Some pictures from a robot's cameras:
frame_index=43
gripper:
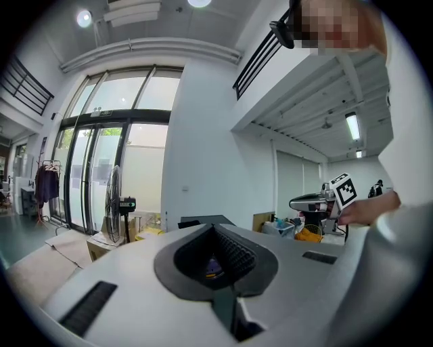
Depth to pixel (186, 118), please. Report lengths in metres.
1.57 meters
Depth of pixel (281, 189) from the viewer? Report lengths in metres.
2.23 meters
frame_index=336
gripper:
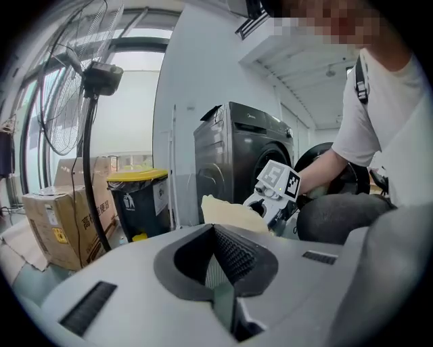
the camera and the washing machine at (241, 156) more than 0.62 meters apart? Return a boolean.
false
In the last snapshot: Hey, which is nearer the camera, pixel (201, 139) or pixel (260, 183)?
pixel (260, 183)
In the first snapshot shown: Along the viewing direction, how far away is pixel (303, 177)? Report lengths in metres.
2.61 meters
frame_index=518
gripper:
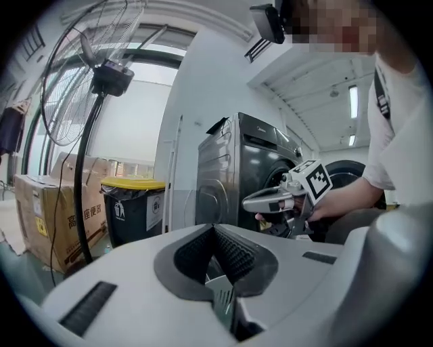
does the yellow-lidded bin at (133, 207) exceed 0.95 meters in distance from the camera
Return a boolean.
false
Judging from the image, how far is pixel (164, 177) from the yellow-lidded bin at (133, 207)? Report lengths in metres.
0.41 meters
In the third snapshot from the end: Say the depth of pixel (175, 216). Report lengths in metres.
1.41 meters
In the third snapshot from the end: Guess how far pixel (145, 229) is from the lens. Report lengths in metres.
1.23 meters
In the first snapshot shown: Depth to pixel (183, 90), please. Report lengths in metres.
1.59 meters
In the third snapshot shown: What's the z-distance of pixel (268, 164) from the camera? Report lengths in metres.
0.36 meters
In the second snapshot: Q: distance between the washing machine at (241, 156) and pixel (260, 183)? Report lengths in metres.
0.15 meters
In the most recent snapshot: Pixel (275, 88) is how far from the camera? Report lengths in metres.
1.50 meters
